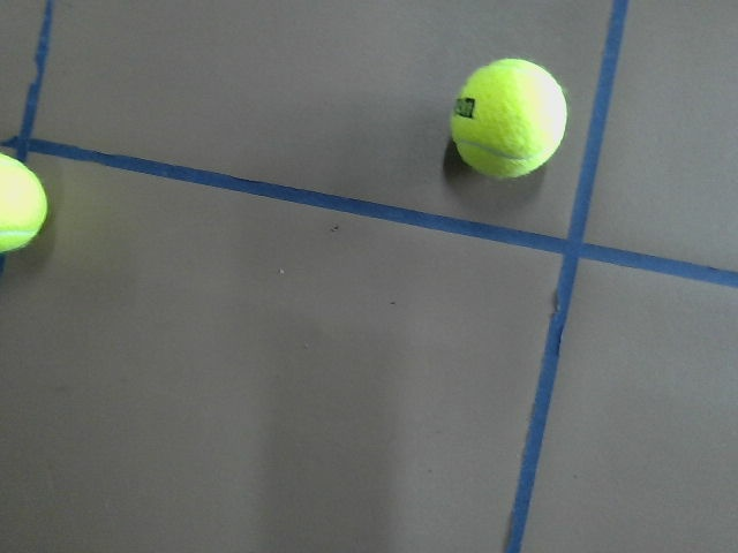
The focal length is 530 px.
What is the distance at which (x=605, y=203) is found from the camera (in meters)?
0.354

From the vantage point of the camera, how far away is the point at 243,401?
0.376m

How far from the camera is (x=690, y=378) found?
347mm

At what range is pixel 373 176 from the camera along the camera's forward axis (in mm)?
371

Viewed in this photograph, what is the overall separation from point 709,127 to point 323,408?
0.319 meters

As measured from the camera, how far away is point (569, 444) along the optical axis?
35.3 cm

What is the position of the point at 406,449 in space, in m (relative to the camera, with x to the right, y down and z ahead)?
(0.025, 0.120, 0.364)

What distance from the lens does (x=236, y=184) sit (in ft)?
1.248

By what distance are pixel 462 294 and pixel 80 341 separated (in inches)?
10.99

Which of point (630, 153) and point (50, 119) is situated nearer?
point (630, 153)

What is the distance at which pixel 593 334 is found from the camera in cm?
35.3

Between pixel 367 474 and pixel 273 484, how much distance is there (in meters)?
0.066

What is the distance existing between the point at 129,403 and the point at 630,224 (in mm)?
369

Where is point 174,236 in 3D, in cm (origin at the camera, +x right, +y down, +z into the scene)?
(-14.1, -2.7, 38.4)

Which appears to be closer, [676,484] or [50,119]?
[676,484]

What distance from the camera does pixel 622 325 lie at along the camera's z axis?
0.352 m

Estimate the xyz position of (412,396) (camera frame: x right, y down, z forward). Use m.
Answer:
(0.029, 0.084, 0.364)

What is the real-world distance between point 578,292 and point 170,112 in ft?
1.028

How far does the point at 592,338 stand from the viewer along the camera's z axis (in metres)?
0.353

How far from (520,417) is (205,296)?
0.766 ft

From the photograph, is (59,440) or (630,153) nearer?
(630,153)
